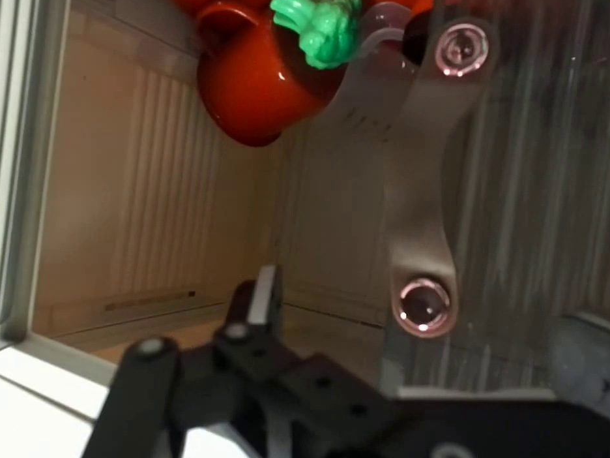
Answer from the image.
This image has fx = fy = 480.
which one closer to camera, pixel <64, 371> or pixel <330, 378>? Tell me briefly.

That's pixel <330, 378>.

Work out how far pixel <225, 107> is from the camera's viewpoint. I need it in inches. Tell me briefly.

Depth: 14.4 in.

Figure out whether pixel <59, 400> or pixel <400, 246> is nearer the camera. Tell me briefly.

Pixel <400, 246>, by the look of it.

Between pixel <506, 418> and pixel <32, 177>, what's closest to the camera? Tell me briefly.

pixel <506, 418>

